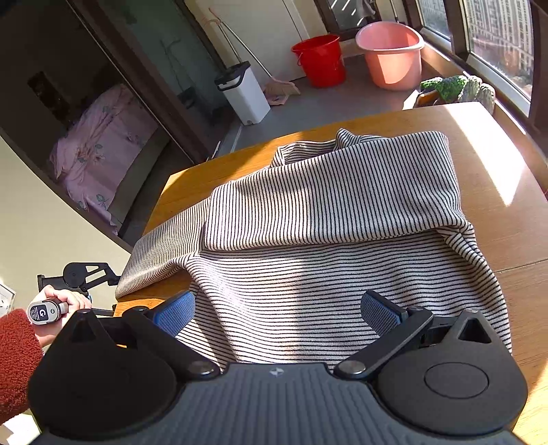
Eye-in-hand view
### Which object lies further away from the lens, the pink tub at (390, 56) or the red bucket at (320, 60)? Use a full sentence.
In this photo, of the pink tub at (390, 56) and the red bucket at (320, 60), the more distant one is the red bucket.

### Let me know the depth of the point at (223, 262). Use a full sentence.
Measured from the camera, the point at (223, 262) is 27.3 centimeters away.

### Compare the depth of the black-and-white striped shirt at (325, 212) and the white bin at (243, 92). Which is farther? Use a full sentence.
Seen from the camera, of the black-and-white striped shirt at (325, 212) and the white bin at (243, 92) the further one is the white bin.

